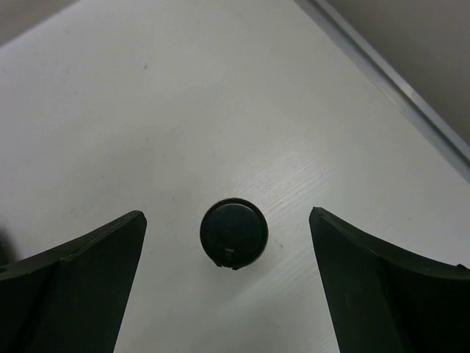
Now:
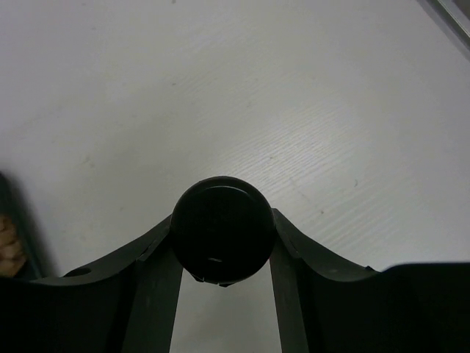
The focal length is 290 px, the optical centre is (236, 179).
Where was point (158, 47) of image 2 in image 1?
[138, 106]
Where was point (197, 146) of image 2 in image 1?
[174, 191]
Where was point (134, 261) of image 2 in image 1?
on the gripper
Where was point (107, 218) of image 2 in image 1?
hidden
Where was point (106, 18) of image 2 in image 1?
[94, 82]
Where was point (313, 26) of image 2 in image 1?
[271, 83]
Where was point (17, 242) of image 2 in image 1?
hidden
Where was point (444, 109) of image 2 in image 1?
[384, 149]
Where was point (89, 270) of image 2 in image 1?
on the gripper
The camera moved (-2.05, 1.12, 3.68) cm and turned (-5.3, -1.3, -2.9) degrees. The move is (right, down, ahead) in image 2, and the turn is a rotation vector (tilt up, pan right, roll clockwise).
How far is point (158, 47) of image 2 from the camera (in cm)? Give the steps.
Same point in image 1: (138, 106)
Lens distortion: small
Without the rotation = (138, 106) rotated by (5.3, 1.3, 2.9) degrees = (147, 73)
Shift in y = 73 - 47 = 26 px
Pixels from centre = 73 - 179 = -106 px
Depth = (focal length * move down - pixels from centre * move ahead) / shift = (290 * 1.12 - (-106) * 3.68) / 26 = (324.8 - (-390.08)) / 26 = 714.88 / 26 = 27.5 cm
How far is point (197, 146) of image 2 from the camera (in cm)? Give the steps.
Same point in image 1: (174, 191)
Lens distortion: small
Without the rotation = (174, 191) rotated by (5.3, 1.3, 2.9) degrees = (181, 161)
Shift in x = 181 - 197 = -16 px
Pixels from centre = 181 - 236 = -55 px
Depth = (focal length * move right - pixels from centre * move ahead) / shift = (290 * (-2.05) - (-55) * 3.68) / (-16) = (-594.5 - (-202.4)) / (-16) = -392.1 / (-16) = 24.5 cm
